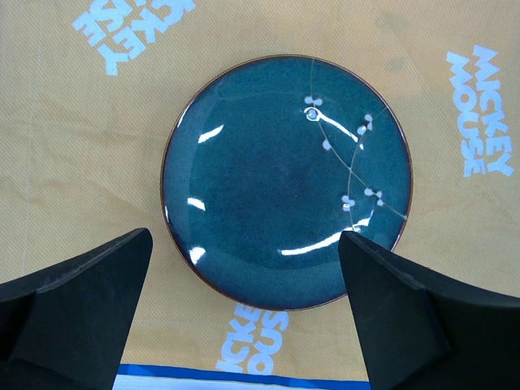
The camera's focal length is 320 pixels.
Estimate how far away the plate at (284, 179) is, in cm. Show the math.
Actual size ≈ 21.1 cm
Edges: (192, 268), (377, 93)
Size in the image = √((377 − 192)² + (268 − 93)²) = 255 px
Depth = focal length × actual size ÷ size in the image = 320 × 21.1 ÷ 255 = 26.5 cm
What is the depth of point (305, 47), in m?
0.279
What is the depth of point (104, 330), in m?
0.105
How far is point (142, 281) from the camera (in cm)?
14.0
